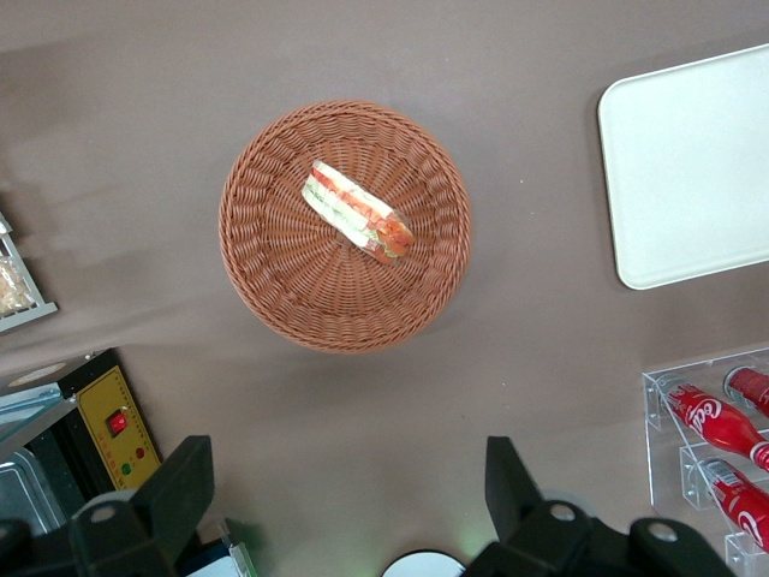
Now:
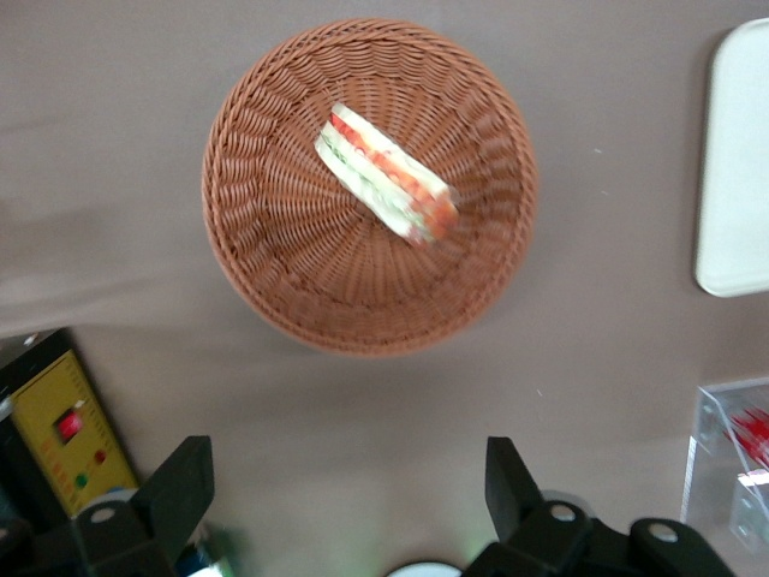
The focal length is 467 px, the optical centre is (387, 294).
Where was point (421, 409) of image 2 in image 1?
[404, 404]
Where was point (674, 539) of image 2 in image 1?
on the gripper
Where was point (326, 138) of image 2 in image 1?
[309, 186]
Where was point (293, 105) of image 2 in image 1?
[284, 164]
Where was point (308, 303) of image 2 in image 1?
[303, 315]
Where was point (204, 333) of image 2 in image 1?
[223, 347]
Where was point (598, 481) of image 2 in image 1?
[568, 465]
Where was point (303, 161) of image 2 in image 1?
[294, 205]
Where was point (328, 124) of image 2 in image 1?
[310, 176]
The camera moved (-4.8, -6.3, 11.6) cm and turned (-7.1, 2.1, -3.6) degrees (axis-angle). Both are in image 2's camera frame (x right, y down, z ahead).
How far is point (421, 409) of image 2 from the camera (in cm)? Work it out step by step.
Match in image 1: (404, 404)
Lens distortion: small
Without the rotation = (404, 404) rotated by (7.1, -2.1, 3.6) degrees = (382, 345)
Shift in y = 345 - 409 = -64 px
Pixels from centre = 345 - 294 = 51 px
Depth = (focal length * move down - pixels from centre * move ahead) / shift = (467 * (-6.3) - 51 * 11.6) / (-64) = (-2942.1 - 591.6) / (-64) = -3533.7 / (-64) = 55.2 cm
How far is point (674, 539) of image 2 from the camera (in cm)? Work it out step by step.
Match in image 1: it moves with the camera, so can't triangulate
Estimated depth ≈ 9.2 cm
